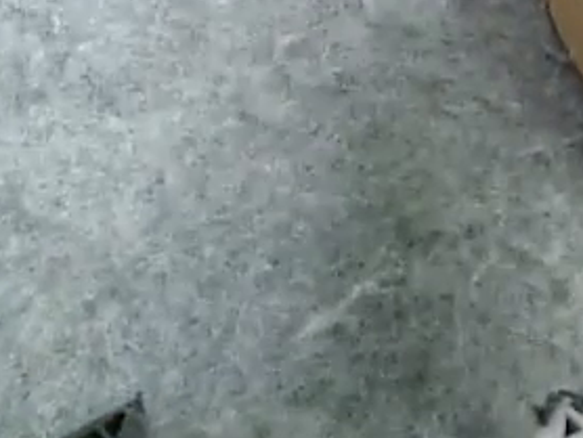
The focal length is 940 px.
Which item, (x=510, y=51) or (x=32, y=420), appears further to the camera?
(x=510, y=51)

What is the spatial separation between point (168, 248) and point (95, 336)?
0.03 m

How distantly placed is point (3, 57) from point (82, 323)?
0.08 meters

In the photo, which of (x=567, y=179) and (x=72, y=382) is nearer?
(x=72, y=382)

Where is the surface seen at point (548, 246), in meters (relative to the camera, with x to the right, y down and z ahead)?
(0.061, 0.007, 0.234)

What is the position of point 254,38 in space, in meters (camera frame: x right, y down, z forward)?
(-0.010, -0.049, 0.263)

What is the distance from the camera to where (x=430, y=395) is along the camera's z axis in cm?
20.1

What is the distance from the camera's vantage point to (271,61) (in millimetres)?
258

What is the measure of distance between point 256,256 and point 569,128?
10.0 cm

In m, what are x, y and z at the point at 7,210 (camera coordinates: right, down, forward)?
(-0.064, -0.002, 0.208)

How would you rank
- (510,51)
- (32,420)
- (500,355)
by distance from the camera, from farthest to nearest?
(510,51) > (500,355) > (32,420)

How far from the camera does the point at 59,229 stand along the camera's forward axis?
0.21 metres

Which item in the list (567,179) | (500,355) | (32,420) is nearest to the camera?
(32,420)

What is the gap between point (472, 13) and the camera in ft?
0.94

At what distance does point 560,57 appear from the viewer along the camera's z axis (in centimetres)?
28.1

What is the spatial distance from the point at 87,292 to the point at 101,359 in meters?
0.02

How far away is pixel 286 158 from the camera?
0.24 metres

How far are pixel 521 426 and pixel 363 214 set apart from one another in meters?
0.06

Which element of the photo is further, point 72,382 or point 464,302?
point 464,302

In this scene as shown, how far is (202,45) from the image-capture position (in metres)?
0.26

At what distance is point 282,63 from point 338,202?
0.161ft

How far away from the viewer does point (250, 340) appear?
200mm

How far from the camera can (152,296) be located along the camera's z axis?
202 mm
